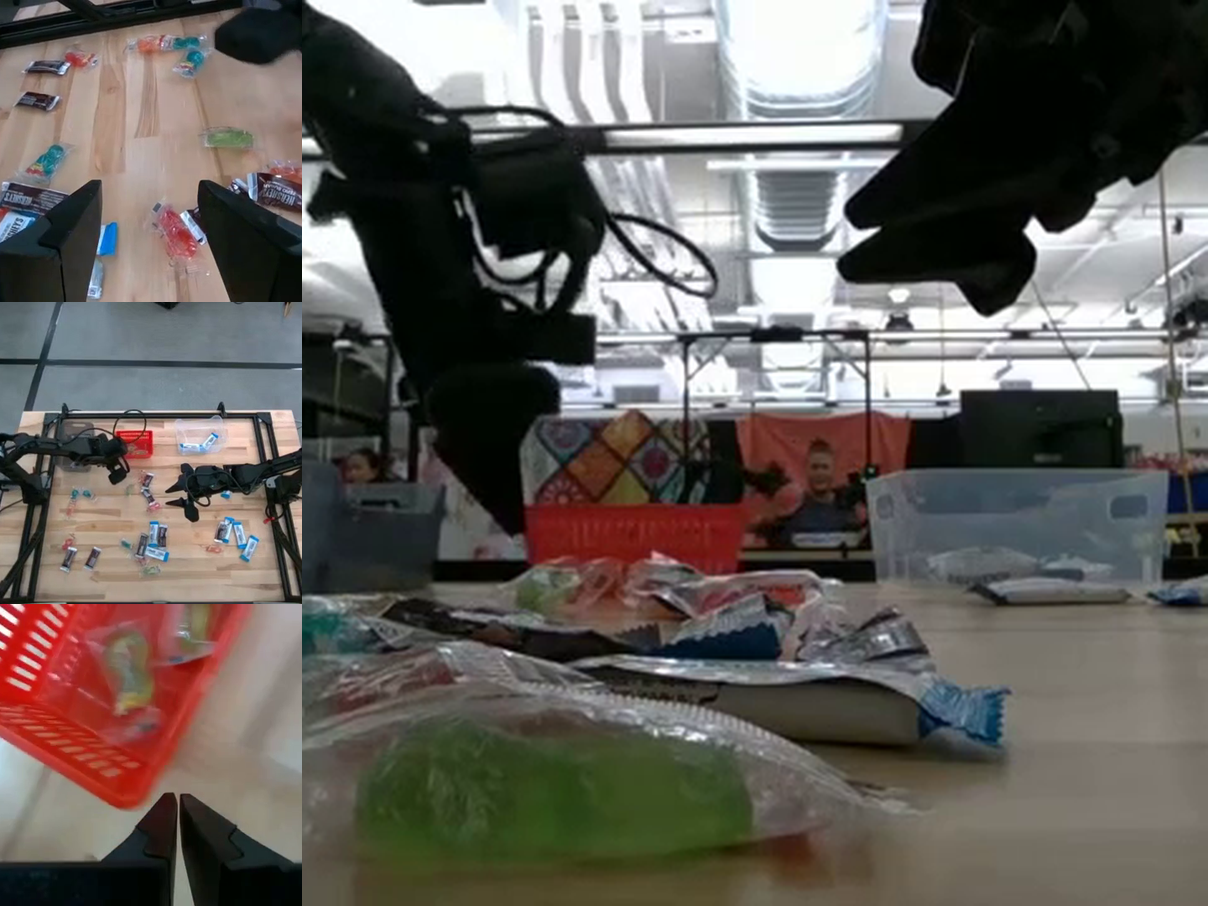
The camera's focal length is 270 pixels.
what depth is the brown bar at <289, 194> at

About 25cm.

Estimate the true distance between the brown bar at <289, 194> and point <246, 56>.

About 13cm.

camera to point <246, 56> distance pls

About 24cm.

the depth at the red sweet at <175, 228>?

About 24cm.

Checking: how far is point <159, 63> from my camera right now?

About 42cm.

Give me the range from the camera to point <185, 219>.

About 25cm.

